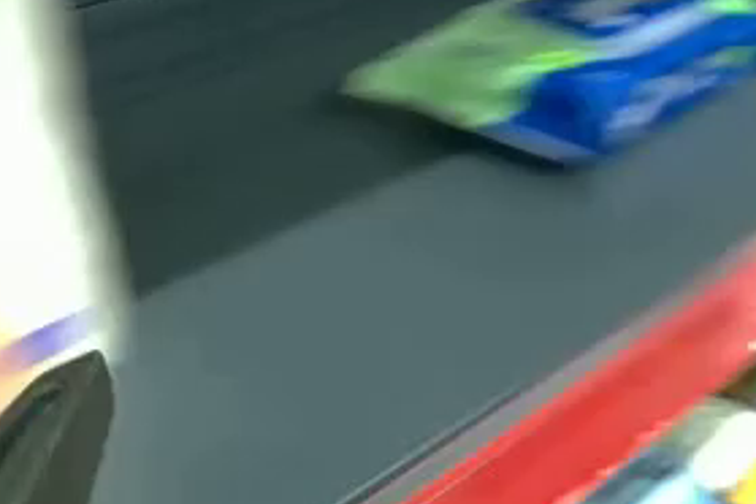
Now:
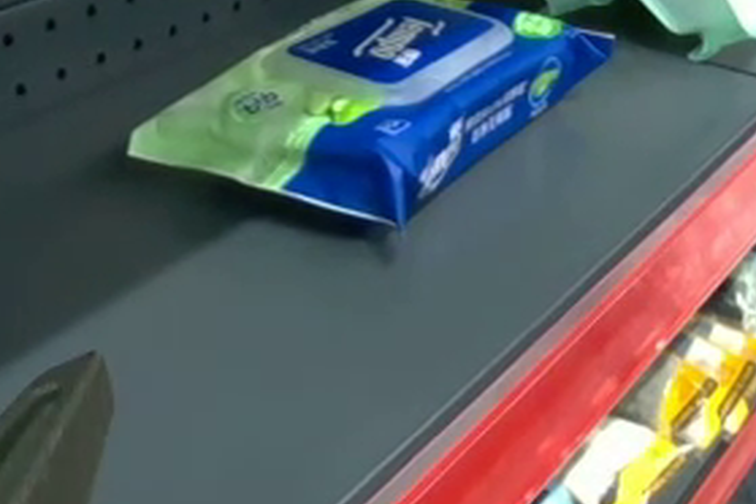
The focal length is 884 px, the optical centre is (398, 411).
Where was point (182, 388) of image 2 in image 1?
[400, 276]
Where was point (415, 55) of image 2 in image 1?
[620, 21]
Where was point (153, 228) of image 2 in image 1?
[373, 154]
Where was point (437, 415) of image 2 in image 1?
[618, 316]
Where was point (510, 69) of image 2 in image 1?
[710, 38]
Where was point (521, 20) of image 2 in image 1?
out of view
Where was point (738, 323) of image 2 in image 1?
out of view
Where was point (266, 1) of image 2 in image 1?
out of view
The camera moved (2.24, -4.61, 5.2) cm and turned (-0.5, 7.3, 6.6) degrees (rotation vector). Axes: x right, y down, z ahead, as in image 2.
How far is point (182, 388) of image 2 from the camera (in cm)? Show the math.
In image 1: (400, 276)
Lens distortion: small
With the camera's turn undone = (400, 276) rotated by (0.5, -7.3, -6.6) degrees = (271, 274)
Shift in y = 274 - 388 = -114 px
Pixels from centre = 274 - 411 = -137 px
Depth = (focal length * move down - pixels from centre * move ahead) / shift = (884 * (-4.61) - (-137) * 5.2) / (-114) = (-4075.24 - (-712.4)) / (-114) = -3362.84 / (-114) = 29.5 cm
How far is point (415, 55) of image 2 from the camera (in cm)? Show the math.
In image 1: (620, 21)
Lens distortion: small
With the camera's turn undone = (620, 21) rotated by (0.5, -7.3, -6.6) degrees = (459, 4)
Shift in y = 4 - 55 = -51 px
Pixels from centre = 4 - 411 = -407 px
Depth = (focal length * move down - pixels from centre * move ahead) / shift = (884 * (-4.61) - (-407) * 5.2) / (-51) = (-4075.24 - (-2116.4)) / (-51) = -1958.84 / (-51) = 38.4 cm
